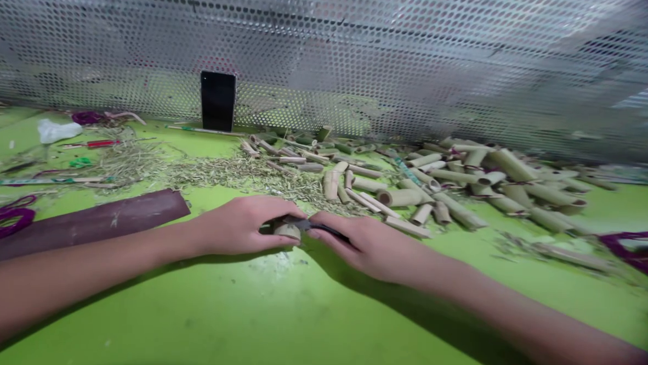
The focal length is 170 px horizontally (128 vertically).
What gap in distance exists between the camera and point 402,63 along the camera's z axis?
0.39 metres

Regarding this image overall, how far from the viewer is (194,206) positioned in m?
0.22

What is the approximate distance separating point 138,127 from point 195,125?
13.5cm

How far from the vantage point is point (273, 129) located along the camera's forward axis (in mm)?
434

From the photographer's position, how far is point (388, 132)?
576 millimetres

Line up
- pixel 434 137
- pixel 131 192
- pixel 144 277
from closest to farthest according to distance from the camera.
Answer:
pixel 144 277, pixel 131 192, pixel 434 137

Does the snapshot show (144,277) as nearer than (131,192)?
Yes

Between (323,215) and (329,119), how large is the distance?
1.191 feet

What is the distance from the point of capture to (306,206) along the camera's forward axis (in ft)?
1.00

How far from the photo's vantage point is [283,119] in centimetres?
45.4

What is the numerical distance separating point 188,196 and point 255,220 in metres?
0.15

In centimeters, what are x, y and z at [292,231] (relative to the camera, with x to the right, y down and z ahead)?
(-3.7, 8.1, 22.1)

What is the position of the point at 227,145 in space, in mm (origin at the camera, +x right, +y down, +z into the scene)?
(-211, -115, 352)

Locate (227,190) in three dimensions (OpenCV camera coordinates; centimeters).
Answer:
(-15.8, 1.9, 26.6)

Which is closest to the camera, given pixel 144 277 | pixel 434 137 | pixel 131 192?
pixel 144 277

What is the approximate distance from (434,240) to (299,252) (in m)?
0.22

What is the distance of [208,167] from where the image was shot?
280mm

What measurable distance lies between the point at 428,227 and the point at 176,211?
40.4 centimetres

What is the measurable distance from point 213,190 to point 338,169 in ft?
0.86

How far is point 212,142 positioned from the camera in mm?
341

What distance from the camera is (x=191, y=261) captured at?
6.64 inches
